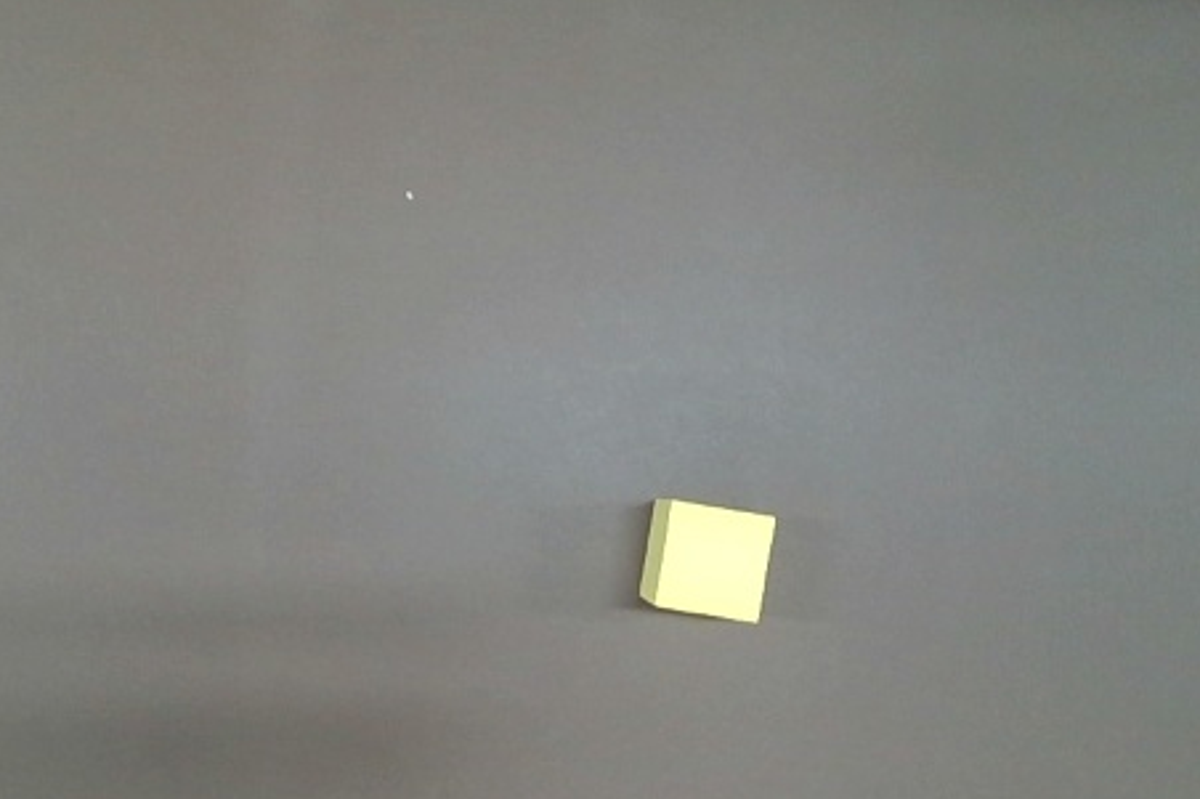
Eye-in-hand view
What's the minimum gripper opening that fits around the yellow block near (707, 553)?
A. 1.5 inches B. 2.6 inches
B
